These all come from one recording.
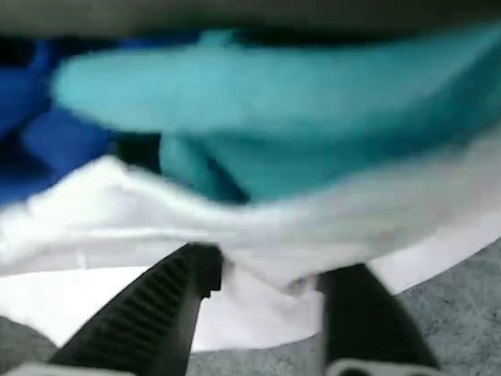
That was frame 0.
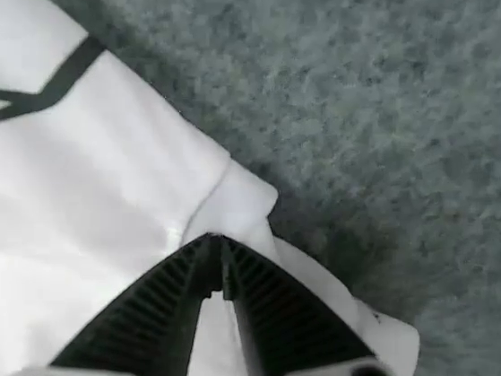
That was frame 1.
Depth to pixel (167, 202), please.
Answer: 11.1 centimetres
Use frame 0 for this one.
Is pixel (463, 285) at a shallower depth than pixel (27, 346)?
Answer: Yep
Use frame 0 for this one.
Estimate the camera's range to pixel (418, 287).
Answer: 17.8 centimetres
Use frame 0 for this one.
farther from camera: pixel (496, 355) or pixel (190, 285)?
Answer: Pixel (496, 355)
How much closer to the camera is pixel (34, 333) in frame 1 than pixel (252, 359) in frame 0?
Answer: 6.6 centimetres
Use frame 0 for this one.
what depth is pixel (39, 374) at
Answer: 7.4 centimetres
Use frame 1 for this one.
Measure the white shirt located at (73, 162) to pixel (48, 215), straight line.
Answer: 1.8 centimetres
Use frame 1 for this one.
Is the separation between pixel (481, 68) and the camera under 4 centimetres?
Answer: Nope
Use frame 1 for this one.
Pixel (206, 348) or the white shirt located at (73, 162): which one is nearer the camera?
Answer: The white shirt located at (73, 162)
